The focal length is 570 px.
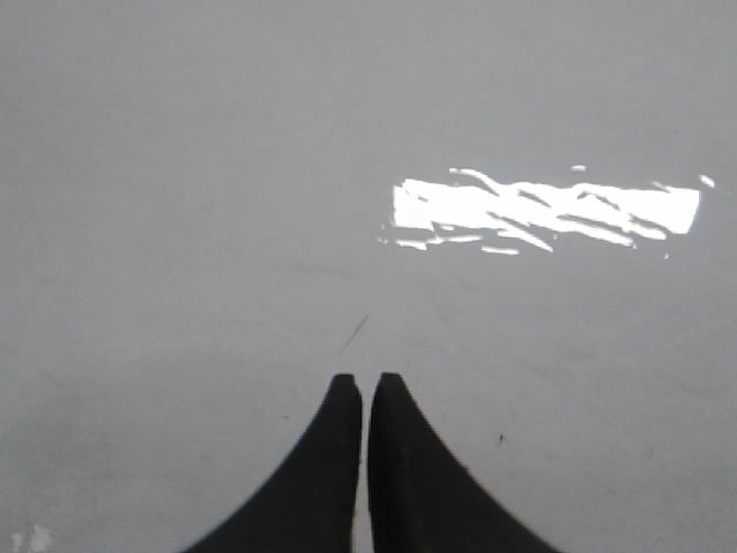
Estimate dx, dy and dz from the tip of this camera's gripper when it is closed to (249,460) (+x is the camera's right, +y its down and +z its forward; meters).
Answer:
(-0.042, 0.041, 0.087)

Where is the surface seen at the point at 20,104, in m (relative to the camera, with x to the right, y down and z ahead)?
(-0.145, -0.062, 0.238)

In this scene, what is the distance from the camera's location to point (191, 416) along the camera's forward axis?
0.207m

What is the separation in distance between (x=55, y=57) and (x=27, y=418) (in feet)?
0.488

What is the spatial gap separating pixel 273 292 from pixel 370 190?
58 mm

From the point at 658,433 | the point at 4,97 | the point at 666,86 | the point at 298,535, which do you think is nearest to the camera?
the point at 298,535

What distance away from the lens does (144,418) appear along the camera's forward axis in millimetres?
206

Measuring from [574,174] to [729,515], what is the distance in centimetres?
14.0

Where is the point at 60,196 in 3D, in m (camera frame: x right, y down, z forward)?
(-0.123, -0.023, 0.228)

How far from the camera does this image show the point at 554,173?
0.244 metres

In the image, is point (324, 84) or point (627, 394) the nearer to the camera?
point (627, 394)

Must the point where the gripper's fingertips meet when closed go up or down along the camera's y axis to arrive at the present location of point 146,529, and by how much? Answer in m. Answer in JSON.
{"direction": "down", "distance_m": 0.061}

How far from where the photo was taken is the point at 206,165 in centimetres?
23.5

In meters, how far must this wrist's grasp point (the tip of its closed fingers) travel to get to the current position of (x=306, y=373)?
0.101

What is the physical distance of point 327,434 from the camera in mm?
87

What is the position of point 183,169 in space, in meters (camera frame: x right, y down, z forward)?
(-0.076, -0.034, 0.234)

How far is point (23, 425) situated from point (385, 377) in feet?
0.525

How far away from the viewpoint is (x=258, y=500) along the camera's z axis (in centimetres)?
7.1

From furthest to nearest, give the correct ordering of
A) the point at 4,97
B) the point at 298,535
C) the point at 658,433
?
the point at 4,97 → the point at 658,433 → the point at 298,535

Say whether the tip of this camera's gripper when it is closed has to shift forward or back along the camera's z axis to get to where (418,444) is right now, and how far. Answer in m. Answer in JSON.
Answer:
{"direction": "back", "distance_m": 0.031}

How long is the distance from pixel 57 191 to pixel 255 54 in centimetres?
10.0

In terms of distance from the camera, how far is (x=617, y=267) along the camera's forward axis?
0.762 feet

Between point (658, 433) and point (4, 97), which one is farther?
point (4, 97)

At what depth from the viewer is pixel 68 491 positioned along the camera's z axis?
0.197m

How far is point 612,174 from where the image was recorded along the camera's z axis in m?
0.245

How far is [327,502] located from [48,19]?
0.854ft

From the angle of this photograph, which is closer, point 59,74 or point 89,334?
point 89,334
